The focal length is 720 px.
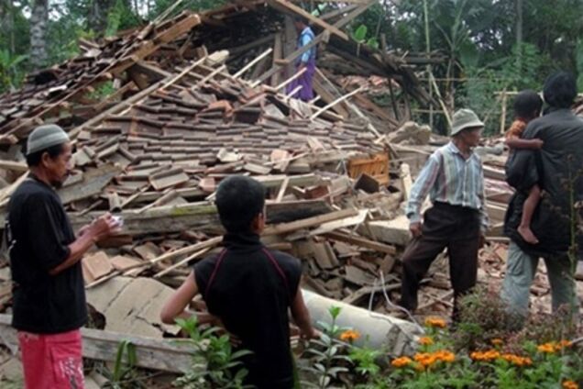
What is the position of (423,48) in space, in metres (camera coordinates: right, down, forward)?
(3.49, -3.86, 19.05)

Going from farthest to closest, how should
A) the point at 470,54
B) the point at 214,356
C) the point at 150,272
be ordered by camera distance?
the point at 470,54, the point at 150,272, the point at 214,356

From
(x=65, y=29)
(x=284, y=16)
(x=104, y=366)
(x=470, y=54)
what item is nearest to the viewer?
(x=104, y=366)

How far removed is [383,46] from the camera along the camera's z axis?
14.9m

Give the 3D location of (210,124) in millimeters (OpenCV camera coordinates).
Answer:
(-987, -853, 8781)

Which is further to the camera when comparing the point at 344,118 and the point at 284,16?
the point at 284,16

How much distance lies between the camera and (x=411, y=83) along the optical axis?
611 inches

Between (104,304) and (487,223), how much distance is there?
3015 millimetres

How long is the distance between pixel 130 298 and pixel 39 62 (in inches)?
437

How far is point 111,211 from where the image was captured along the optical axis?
6273mm

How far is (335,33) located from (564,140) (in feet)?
30.2

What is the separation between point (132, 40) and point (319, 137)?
368cm

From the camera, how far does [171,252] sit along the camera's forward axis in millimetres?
6020

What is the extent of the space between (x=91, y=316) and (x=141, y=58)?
5.60 meters

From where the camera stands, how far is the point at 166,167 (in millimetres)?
7129

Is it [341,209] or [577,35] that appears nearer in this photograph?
[341,209]

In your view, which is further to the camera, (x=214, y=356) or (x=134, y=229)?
(x=134, y=229)

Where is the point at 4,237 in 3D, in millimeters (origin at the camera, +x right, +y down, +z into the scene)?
(-2533, 376, 6363)

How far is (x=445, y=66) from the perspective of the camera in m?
18.7

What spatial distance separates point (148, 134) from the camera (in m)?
8.25

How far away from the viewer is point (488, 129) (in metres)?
17.0

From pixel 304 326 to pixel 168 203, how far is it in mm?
3432

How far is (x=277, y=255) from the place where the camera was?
3041 mm
